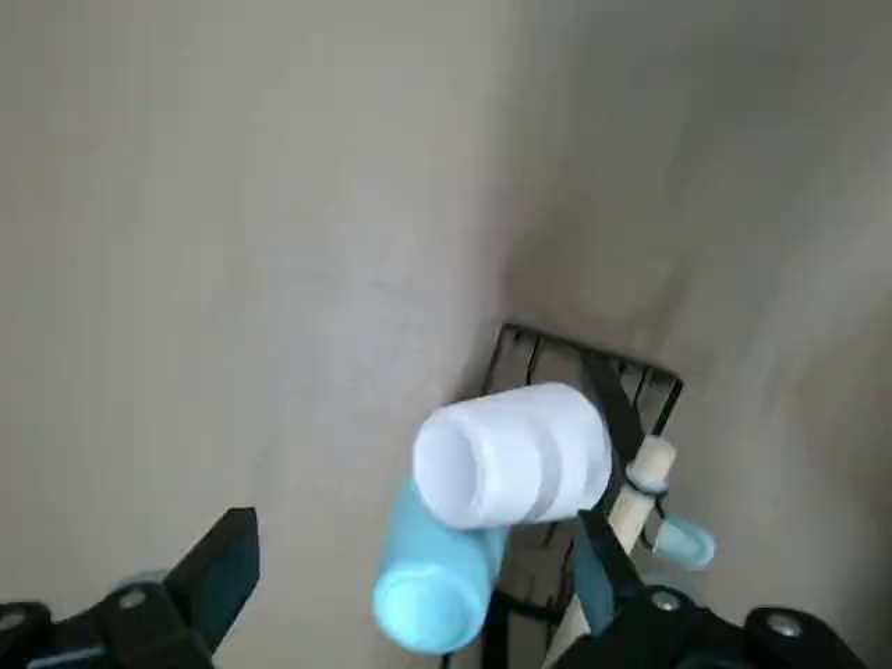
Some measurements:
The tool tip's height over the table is twenty-four centimetres.
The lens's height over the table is thirty-seven centimetres.
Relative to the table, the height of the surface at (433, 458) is fourteen centimetres.
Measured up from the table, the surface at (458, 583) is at sixteen centimetres.
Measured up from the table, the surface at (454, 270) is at zero centimetres.
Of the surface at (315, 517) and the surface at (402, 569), the surface at (402, 569) is higher.
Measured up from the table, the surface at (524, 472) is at fifteen centimetres.
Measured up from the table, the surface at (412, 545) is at fifteen centimetres.
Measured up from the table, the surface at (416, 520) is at thirteen centimetres.
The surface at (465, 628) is sixteen centimetres above the table.
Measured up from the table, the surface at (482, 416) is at thirteen centimetres.
